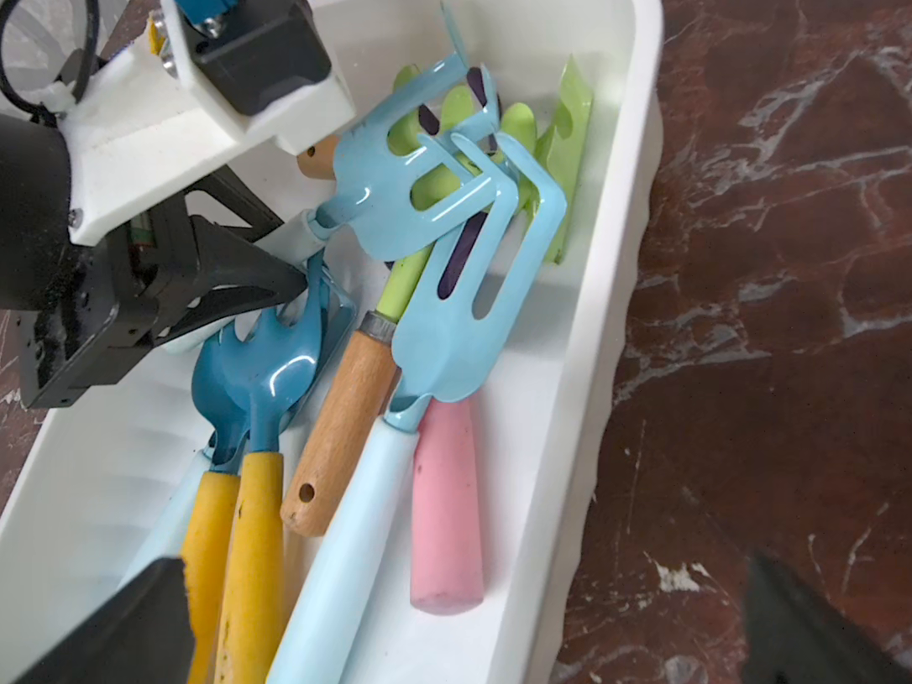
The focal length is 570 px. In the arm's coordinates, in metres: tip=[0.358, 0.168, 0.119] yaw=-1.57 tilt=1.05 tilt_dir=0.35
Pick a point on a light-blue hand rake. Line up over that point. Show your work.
Light-blue hand rake: pixel (373, 197)
Where the gripper would land: (555, 583)
Offset right in the picture ≈ -0.076 m
Offset up in the picture ≈ 0.130 m
Picture right, in the arm's axes = (cos(yaw), sin(yaw)) = (cos(-1.57), sin(-1.57)) = (0.001, -1.000)
Picture up, in the arm's axes = (-sin(yaw), cos(yaw)) = (1.000, 0.001)
Move = offset right × picture right + offset up × picture up = -0.076 × (0.001, -1.000) + 0.130 × (1.000, 0.001) = (0.130, 0.076) m
New position = tip + move = (0.358, 0.168) + (0.130, 0.076) = (0.488, 0.244) m
Length of the move = √(0.130² + 0.076²) = 0.151 m
Lined up before moving (within 0.02 m)? 0.151 ≥ 0.02, so no
